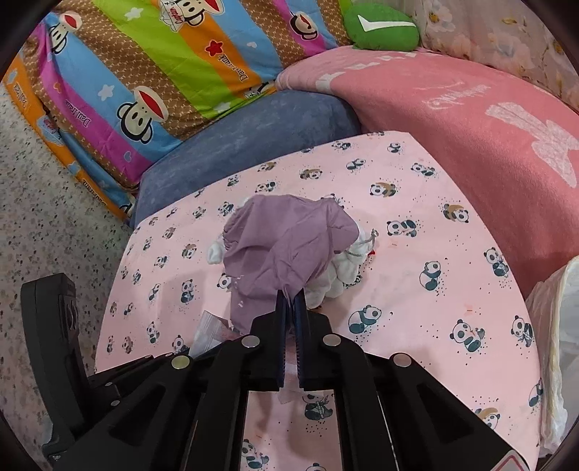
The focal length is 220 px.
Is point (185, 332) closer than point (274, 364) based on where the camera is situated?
No

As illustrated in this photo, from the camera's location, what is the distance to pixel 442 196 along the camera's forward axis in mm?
231

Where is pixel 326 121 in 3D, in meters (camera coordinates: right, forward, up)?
(0.101, 0.556, 0.343)

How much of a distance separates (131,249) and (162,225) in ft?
0.381

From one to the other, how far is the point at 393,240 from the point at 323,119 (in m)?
0.473

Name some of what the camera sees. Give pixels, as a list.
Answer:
- white plastic bin liner (557,344)

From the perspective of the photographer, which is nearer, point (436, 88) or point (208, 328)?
point (208, 328)

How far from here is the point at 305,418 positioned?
0.152m

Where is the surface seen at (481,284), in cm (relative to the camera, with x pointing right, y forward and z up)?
(18.7, 15.9, -3.9)

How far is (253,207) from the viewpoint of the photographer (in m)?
0.209

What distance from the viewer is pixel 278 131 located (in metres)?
0.543

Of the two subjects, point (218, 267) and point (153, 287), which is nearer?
point (218, 267)

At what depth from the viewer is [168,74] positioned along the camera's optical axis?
523 millimetres

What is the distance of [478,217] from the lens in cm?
19.6

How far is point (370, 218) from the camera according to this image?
0.252m

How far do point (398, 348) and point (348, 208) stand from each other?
174mm

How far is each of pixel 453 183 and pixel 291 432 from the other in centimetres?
34.3

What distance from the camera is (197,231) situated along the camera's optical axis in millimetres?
356
